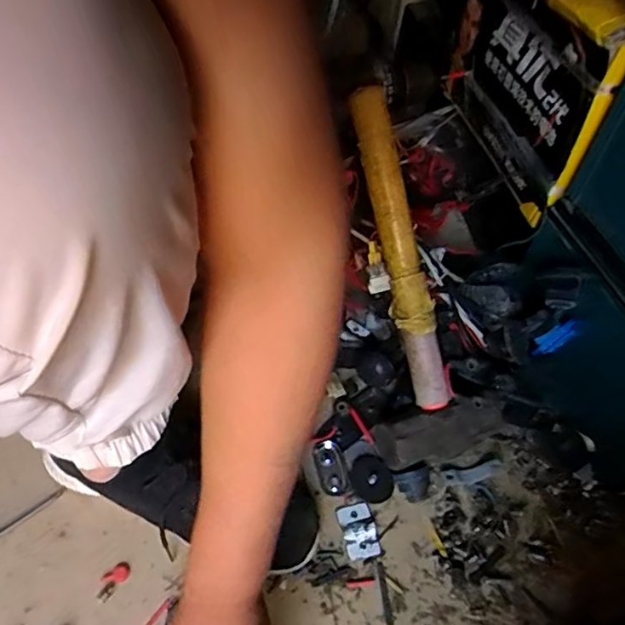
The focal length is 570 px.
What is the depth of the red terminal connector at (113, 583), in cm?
45.0
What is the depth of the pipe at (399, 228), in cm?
50.3
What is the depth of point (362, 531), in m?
0.48
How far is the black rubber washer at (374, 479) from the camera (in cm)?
51.3
